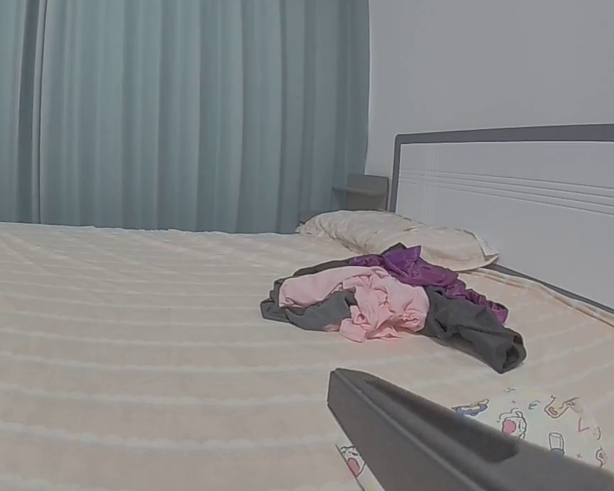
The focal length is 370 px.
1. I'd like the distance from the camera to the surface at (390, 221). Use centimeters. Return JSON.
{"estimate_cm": 154.8}
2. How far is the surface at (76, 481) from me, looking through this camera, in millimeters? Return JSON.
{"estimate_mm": 281}
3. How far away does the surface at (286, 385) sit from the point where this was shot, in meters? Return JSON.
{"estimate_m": 0.537}
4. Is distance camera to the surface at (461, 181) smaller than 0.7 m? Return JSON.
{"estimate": false}
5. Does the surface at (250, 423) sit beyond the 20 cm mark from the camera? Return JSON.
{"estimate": true}
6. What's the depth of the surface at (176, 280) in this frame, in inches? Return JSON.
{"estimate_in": 34.8}
